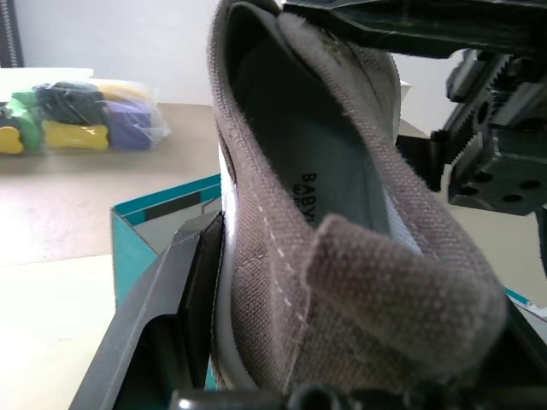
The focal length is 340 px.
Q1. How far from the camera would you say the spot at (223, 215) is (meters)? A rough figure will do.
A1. 0.09 meters

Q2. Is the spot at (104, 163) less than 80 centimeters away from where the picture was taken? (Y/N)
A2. Y

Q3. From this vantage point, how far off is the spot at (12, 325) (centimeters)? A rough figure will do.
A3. 20 centimeters

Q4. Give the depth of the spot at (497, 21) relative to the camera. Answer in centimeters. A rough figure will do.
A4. 8 centimeters

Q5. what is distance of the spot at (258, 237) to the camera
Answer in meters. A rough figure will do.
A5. 0.07 meters

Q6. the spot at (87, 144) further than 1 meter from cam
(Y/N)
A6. N

